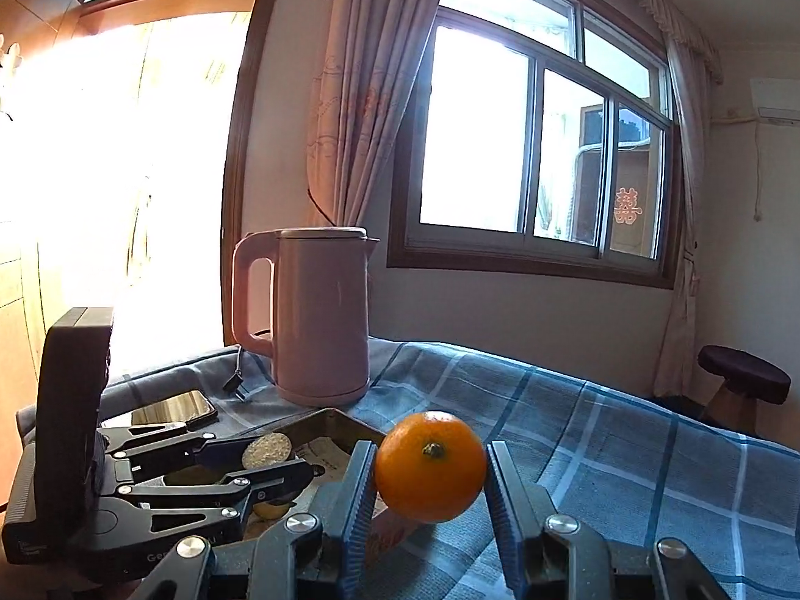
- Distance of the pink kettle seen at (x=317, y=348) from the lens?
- 46.4 centimetres
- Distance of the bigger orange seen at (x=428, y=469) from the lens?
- 9.8 centimetres
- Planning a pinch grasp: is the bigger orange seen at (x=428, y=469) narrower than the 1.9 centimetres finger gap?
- No
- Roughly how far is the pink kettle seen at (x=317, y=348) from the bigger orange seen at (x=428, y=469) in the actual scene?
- 39.5 centimetres
